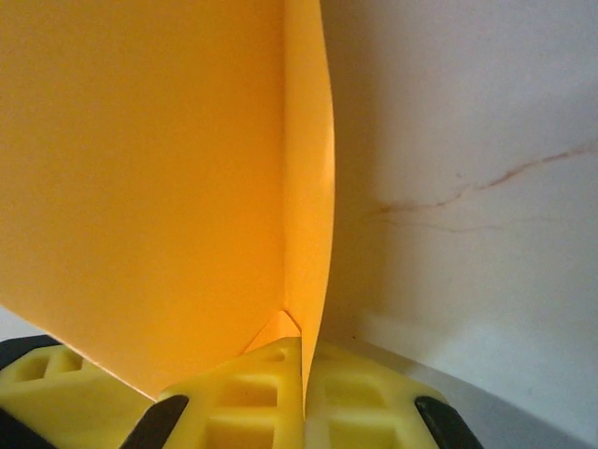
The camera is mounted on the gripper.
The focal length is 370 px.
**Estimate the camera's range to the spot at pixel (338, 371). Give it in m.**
0.072 metres.

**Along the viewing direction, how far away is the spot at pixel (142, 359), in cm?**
9.2 centimetres or so.

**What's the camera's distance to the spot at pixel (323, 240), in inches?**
The depth is 2.8 inches.

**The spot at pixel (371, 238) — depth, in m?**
Approximately 0.076 metres.

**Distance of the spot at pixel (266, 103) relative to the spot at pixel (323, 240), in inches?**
Somewhere around 1.2 inches.

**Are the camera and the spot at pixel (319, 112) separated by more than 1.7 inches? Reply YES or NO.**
YES

